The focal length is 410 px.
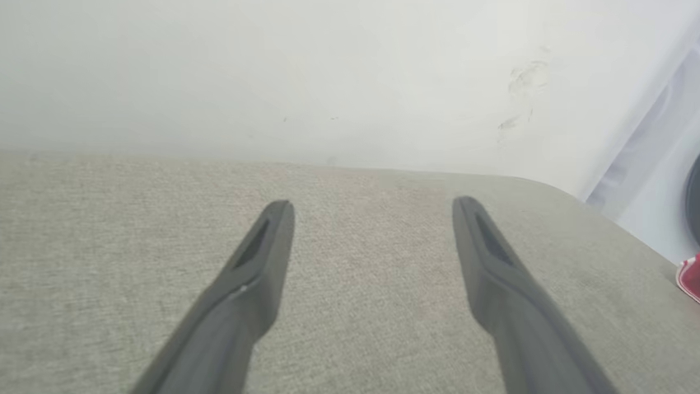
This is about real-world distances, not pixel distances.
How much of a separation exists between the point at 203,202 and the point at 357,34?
13.16 inches

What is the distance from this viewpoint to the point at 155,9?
400 millimetres

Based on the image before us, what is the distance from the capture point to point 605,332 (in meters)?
0.268

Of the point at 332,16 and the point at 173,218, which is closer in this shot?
the point at 173,218

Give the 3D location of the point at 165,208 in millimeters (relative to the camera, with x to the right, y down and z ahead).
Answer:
(-106, 7, 245)

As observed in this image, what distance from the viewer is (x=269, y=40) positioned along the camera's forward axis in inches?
18.25

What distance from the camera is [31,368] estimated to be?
0.145 meters

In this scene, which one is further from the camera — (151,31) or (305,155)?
(305,155)

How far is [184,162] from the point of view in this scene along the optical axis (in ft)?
0.993

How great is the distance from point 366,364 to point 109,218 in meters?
0.153

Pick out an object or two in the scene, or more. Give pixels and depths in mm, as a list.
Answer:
- pale wall (277, 21): 455 mm

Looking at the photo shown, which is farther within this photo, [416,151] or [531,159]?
[531,159]

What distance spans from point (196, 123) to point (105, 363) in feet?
1.209

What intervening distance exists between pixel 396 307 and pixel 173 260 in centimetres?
11.8

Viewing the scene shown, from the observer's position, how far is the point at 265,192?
0.975ft

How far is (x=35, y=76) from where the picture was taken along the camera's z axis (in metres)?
0.391

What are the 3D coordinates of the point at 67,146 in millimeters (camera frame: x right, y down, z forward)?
(-286, -52, 432)

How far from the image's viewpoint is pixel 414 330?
215mm
